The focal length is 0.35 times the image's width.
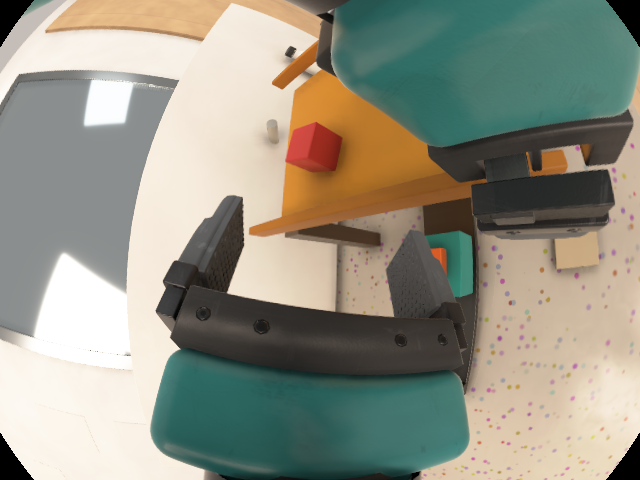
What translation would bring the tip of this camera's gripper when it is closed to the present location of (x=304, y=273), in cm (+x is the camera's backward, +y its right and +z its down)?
(-39.9, -3.9, 8.1)

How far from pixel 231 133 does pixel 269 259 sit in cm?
30.6

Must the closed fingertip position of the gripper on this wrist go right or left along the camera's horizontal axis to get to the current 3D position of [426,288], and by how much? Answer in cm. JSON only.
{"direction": "right", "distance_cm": 4.8}

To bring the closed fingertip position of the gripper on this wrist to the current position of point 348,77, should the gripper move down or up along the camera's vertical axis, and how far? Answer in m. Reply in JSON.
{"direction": "up", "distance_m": 0.022}

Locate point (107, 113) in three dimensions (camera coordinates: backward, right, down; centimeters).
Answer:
(-42.5, -71.6, -42.6)

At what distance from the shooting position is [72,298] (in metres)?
0.346

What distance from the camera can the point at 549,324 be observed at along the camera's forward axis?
7.28 inches

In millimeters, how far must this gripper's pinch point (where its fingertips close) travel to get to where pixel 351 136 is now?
185

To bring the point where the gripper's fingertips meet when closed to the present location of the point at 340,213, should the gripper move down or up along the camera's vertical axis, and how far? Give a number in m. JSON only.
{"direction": "up", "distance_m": 0.022}

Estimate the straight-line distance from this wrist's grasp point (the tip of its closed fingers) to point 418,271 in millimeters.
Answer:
57

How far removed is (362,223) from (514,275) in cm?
36.4

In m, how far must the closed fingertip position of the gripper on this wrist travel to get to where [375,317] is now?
0.070

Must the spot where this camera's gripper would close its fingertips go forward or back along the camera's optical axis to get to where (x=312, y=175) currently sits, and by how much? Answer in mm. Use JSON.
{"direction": "forward", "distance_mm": 174}

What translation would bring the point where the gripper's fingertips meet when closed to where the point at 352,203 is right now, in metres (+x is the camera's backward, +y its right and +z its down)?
(-0.052, 0.025, -0.029)

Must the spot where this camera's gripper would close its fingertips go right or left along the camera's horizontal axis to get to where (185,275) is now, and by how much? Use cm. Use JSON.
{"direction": "left", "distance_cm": 5.0}

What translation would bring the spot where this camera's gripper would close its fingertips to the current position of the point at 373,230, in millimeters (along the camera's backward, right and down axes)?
(-380, 122, -21)

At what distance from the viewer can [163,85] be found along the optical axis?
1.772 feet

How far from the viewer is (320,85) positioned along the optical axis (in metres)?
0.327

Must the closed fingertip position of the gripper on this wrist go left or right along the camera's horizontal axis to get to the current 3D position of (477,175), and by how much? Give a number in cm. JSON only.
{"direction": "right", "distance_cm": 4.1}

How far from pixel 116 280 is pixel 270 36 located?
3.022ft
